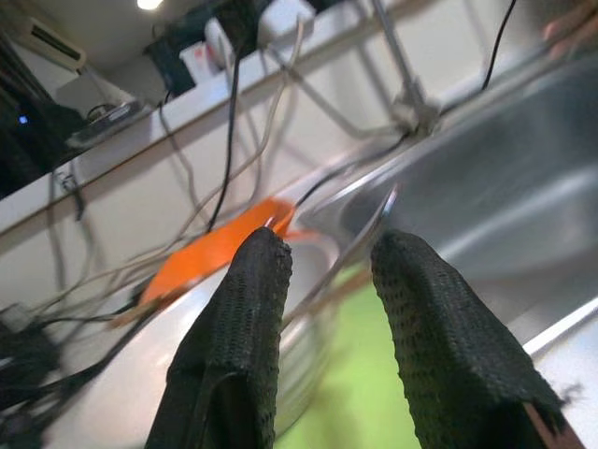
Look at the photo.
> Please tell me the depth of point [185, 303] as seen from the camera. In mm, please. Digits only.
296
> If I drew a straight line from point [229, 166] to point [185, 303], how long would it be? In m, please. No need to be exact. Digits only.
0.30
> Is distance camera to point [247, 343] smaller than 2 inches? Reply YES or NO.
NO
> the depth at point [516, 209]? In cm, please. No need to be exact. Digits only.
61
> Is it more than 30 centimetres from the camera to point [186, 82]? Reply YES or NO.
YES
